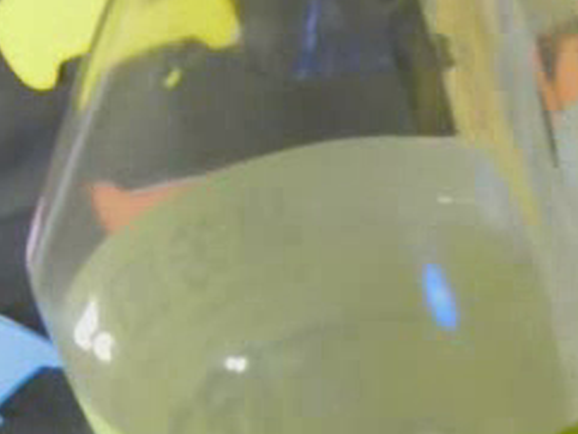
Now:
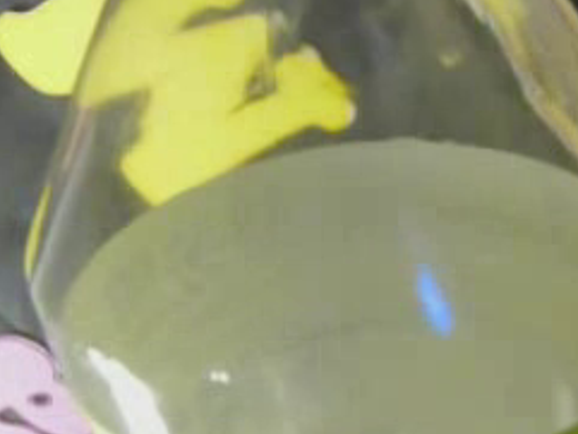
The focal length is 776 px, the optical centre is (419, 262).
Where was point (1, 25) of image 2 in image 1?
out of view
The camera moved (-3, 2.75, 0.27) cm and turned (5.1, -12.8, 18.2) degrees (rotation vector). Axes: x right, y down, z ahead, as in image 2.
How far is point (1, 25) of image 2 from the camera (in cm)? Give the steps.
In image 1: out of view, so can't triangulate
Estimated depth ≈ 70.6 cm
